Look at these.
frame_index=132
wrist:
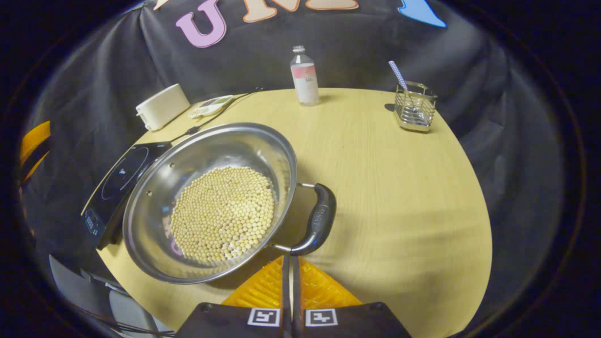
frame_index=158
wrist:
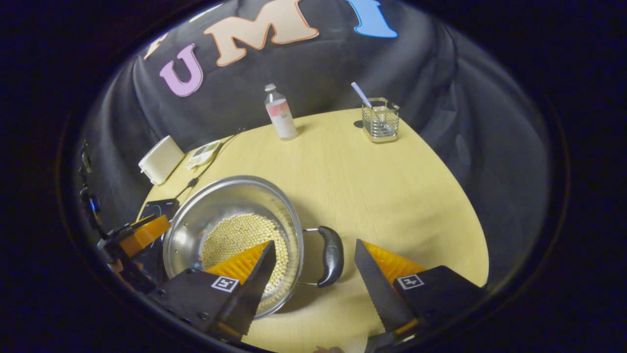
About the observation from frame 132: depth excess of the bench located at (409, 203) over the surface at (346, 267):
5.0 cm
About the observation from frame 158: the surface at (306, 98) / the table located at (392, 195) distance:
49.8 cm
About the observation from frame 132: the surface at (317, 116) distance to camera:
43.0 cm
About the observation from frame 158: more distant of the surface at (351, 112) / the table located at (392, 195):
The surface at (351, 112)
